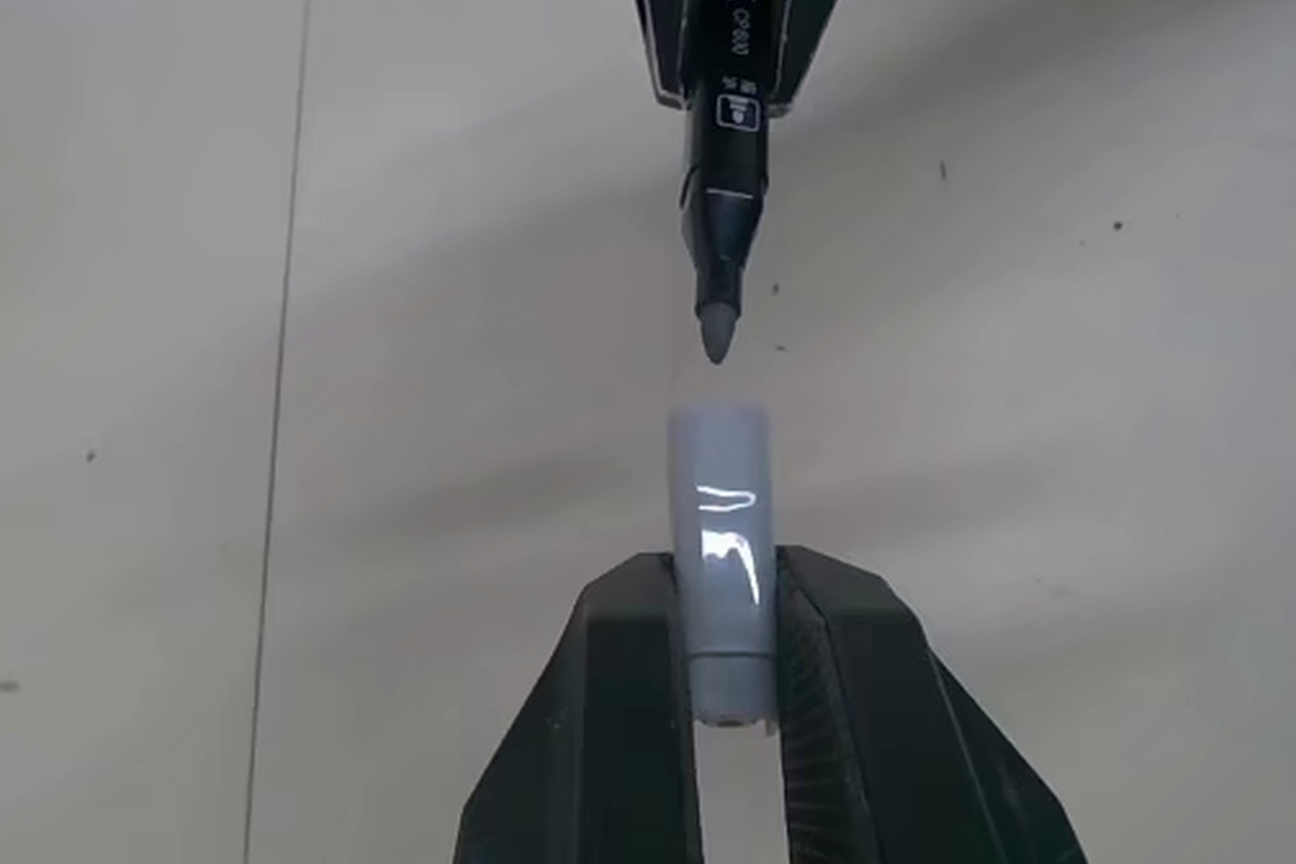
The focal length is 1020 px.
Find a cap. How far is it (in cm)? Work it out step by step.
Pixel: (721, 559)
Edge pixels: (715, 401), (732, 722)
Apparent size = sqrt((732 - 715)^2 + (722 - 401)^2) = 321 px
Physical size ≈ 3.1 cm
Distance = focal length * physical size / apparent size = 1020 * 3.1 / 321 = 9.9 cm
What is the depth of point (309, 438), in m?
0.271
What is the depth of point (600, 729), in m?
0.070
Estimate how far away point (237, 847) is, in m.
0.223
